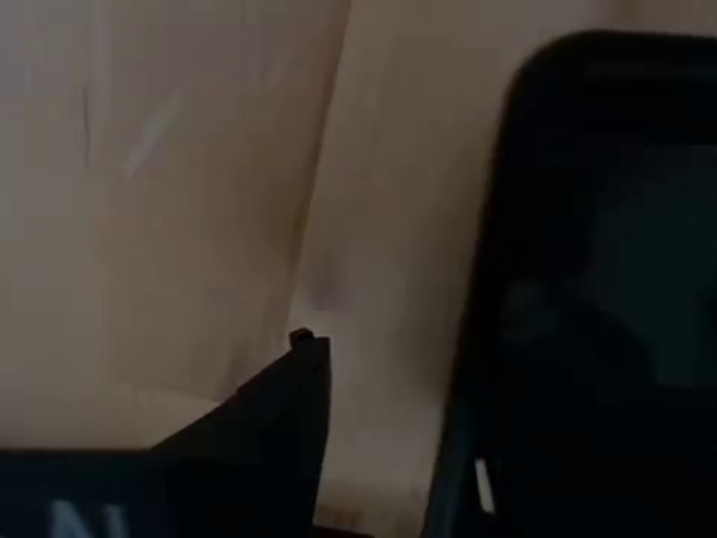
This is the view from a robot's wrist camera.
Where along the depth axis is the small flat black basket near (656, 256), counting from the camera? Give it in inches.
The depth is 4.1 in.
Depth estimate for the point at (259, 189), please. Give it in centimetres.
Looks like 11.0 cm.
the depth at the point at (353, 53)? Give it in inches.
I'd estimate 3.8 in.
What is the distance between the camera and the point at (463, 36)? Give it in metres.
0.094 m from the camera.
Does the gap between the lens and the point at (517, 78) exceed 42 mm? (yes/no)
yes
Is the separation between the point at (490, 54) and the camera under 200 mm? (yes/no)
yes
